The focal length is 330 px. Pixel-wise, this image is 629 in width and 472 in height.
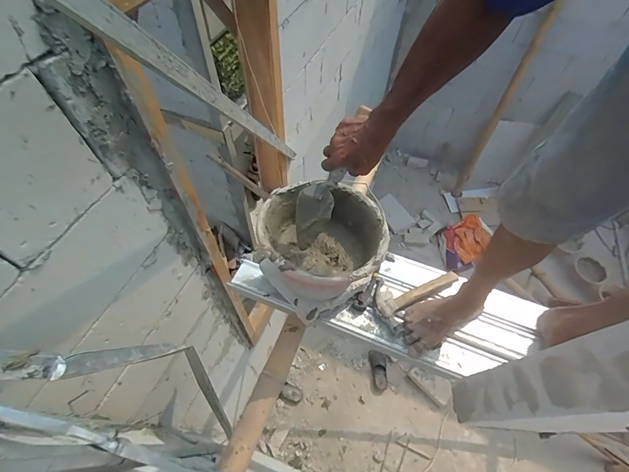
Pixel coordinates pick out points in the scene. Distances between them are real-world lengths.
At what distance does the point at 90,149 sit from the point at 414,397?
243.7 cm

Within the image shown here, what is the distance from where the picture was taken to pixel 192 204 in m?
0.756

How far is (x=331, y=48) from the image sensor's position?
133.2 centimetres

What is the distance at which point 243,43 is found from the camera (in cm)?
79.3

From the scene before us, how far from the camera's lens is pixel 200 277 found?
3.185 ft

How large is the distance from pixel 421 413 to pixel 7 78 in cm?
259.8

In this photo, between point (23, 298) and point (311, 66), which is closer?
point (23, 298)

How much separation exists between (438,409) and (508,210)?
222.4 cm

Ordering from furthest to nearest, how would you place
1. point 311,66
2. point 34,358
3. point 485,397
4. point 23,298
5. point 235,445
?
point 311,66, point 235,445, point 485,397, point 23,298, point 34,358

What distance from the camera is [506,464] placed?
213.2 cm

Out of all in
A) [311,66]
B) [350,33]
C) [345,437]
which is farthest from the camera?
[345,437]

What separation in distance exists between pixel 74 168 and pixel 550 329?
3.131 feet

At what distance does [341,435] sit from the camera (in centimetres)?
220.2

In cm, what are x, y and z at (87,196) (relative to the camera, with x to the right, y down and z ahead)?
(-35.7, -6.2, 51.9)

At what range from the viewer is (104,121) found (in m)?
0.490

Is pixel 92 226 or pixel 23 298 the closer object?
pixel 23 298

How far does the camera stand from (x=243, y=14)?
751 mm

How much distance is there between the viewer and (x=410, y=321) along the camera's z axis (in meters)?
0.768

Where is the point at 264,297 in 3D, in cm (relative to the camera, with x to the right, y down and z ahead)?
(-12.2, 14.9, 80.6)

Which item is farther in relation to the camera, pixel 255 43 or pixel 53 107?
pixel 255 43

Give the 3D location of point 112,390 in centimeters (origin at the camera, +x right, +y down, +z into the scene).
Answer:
(-47.1, 36.0, 77.0)

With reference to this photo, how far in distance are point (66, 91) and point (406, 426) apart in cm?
252.0

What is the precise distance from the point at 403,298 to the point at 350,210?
0.848 feet
